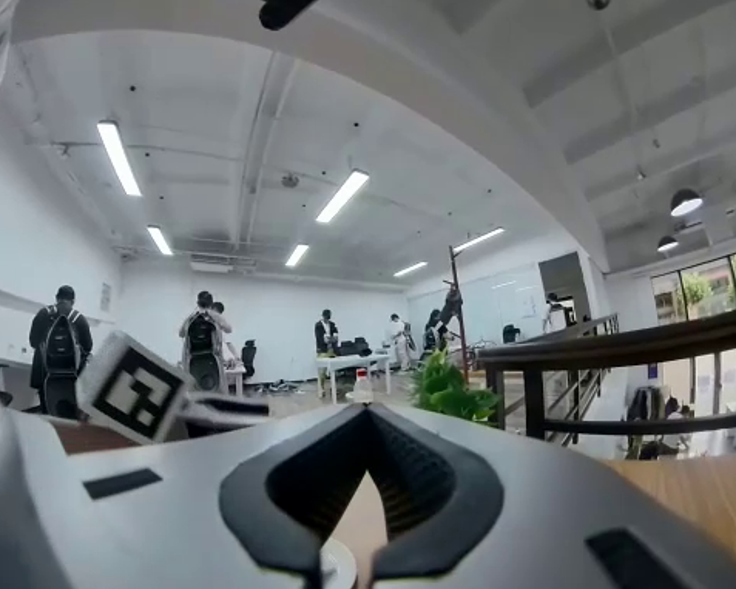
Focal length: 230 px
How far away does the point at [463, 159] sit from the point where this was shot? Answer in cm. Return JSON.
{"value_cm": 321}
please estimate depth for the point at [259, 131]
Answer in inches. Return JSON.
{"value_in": 91}
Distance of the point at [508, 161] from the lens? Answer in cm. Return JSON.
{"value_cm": 140}
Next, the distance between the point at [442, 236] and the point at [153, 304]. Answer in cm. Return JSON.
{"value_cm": 724}
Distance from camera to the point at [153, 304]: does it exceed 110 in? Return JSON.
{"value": true}
